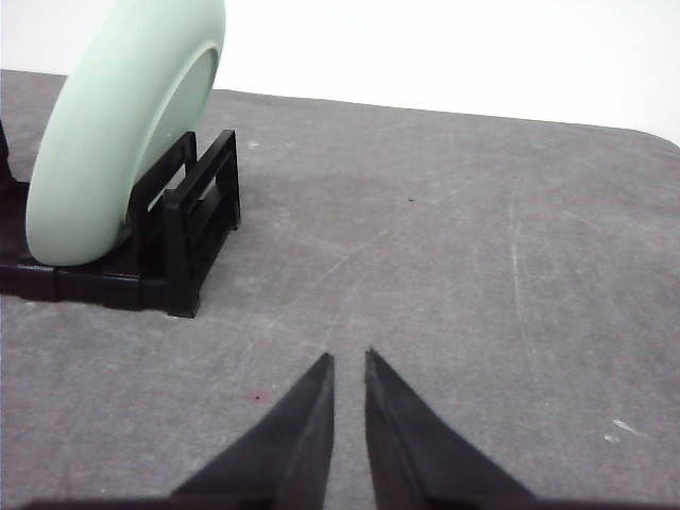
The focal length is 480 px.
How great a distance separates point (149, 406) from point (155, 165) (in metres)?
0.131

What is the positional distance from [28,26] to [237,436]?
690 mm

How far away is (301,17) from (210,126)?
0.204 metres

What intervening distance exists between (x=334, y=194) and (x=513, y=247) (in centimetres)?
16.5

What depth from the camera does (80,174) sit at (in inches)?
8.52

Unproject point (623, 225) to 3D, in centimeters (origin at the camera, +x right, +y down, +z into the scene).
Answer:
(25.2, -2.6, 44.4)

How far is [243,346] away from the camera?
279mm

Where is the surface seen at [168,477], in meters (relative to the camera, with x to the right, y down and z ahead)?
(-0.079, 0.098, 0.211)

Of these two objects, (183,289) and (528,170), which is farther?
(528,170)

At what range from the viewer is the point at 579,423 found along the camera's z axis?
255 millimetres

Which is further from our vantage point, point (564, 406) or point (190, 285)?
point (190, 285)

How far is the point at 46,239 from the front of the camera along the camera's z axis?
235 millimetres

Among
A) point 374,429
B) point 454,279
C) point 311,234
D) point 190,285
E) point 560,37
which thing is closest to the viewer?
point 374,429

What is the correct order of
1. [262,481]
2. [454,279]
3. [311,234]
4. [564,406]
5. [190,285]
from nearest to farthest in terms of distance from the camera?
1. [262,481]
2. [564,406]
3. [190,285]
4. [454,279]
5. [311,234]

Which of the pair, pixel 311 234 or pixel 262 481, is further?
pixel 311 234

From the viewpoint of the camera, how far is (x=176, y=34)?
23.0 cm

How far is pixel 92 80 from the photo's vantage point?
20.1 centimetres

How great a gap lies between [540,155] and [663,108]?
9.89 inches

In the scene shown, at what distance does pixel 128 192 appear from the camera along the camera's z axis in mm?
248

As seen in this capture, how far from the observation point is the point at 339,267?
1.159 ft

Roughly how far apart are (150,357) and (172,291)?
1.60 inches

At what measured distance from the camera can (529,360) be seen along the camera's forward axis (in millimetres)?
290

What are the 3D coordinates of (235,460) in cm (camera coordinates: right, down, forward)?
(-1.8, 3.3, 7.6)
